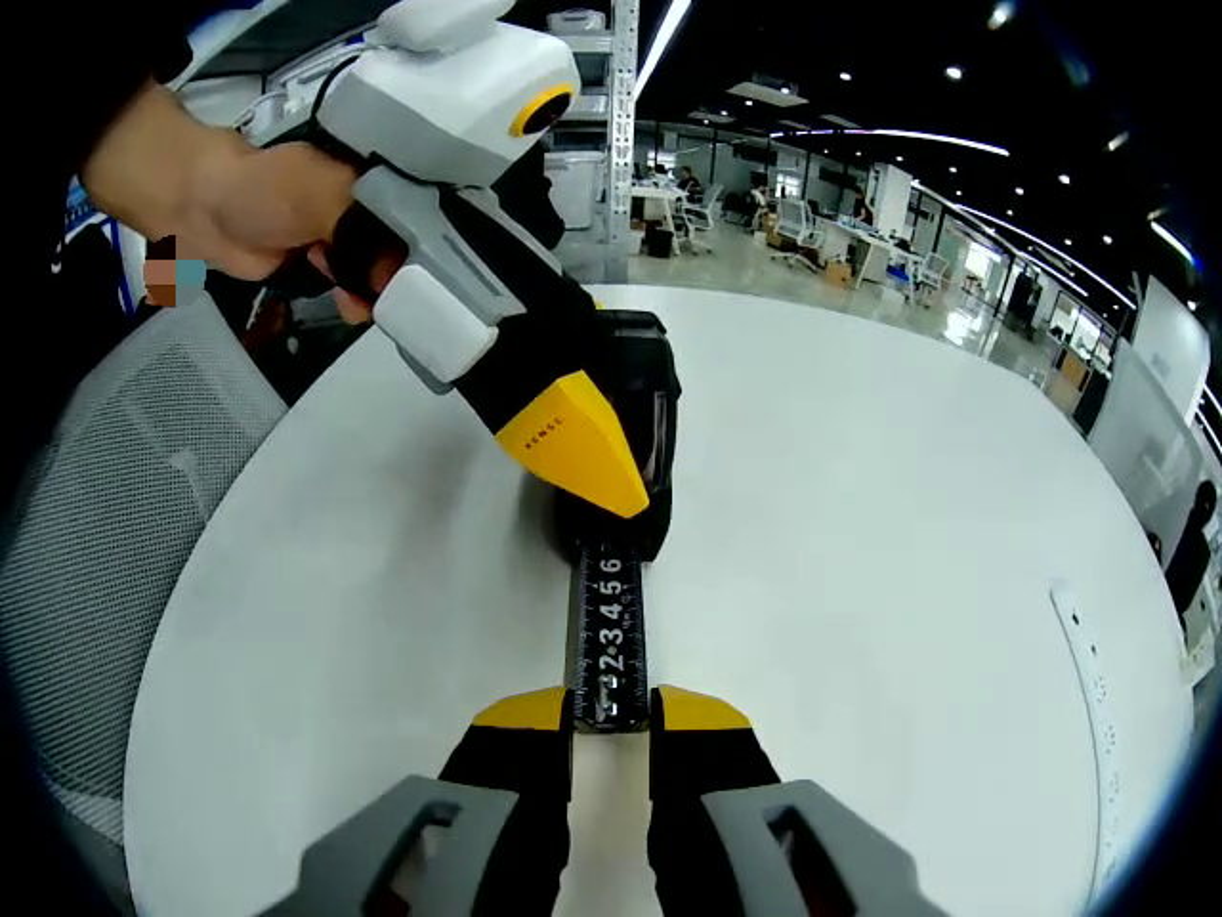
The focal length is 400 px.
Measure the width of the tape measure near (608, 667) from the image. Measure in centimeters. A rough figure will do.
The width across the tape measure near (608, 667) works out to 2cm.

How far into the scene is the tape measure near (608, 667), counting from the camera, in centimeters? A rough figure will do.
The tape measure near (608, 667) appears at a camera distance of 11cm.

